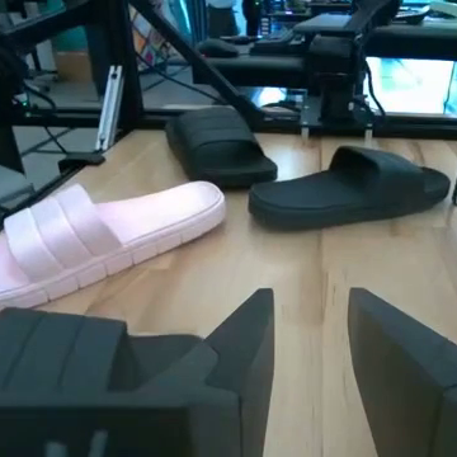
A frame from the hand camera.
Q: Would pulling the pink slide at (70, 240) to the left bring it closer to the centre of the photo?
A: no
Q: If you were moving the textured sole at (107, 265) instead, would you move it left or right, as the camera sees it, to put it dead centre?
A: right
